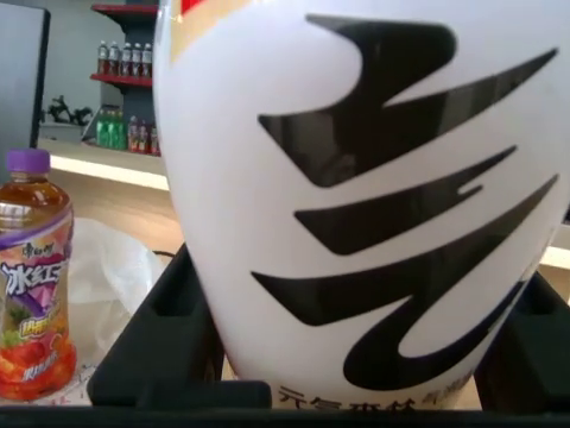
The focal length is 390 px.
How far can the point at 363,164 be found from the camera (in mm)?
49

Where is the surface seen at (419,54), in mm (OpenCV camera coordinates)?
(15, -18, 43)

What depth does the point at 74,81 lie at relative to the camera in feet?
8.04

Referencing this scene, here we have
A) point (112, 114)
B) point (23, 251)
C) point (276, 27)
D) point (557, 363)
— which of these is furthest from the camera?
point (112, 114)

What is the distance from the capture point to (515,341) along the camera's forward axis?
7.2cm

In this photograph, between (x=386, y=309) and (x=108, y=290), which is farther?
(x=108, y=290)

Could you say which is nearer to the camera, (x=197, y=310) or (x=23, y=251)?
(x=197, y=310)

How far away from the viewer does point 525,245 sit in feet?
0.19

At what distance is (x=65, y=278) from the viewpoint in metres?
0.37

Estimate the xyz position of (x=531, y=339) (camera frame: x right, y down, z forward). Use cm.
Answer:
(4.7, 2.4, 7.1)

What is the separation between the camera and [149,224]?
2.154ft

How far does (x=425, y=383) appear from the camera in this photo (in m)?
0.07

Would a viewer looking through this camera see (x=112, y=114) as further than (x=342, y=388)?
Yes

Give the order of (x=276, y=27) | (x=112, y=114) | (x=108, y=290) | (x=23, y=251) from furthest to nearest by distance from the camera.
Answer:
1. (x=112, y=114)
2. (x=108, y=290)
3. (x=23, y=251)
4. (x=276, y=27)

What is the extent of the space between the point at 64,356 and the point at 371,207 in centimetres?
41.7

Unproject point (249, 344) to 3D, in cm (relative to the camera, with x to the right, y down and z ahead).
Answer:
(-0.6, 2.4, 7.4)

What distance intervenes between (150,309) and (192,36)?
0.184 feet

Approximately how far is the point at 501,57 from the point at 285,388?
0.221ft

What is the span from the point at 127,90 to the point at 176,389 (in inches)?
96.54

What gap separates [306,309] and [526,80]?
4.4 centimetres

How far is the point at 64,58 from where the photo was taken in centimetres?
244.7

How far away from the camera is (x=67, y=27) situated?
7.891ft

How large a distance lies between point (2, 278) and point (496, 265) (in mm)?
383
